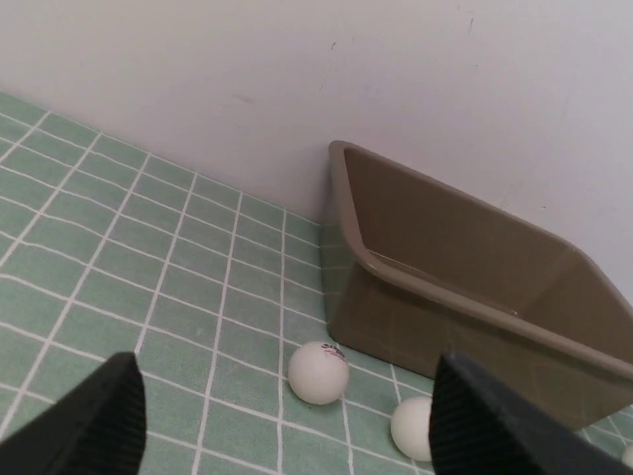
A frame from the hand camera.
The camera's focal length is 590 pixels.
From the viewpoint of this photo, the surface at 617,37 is 22 inches away.
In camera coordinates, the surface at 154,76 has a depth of 21 inches.
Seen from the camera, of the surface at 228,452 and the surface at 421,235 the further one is the surface at 421,235.
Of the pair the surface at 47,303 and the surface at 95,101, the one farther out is the surface at 95,101.
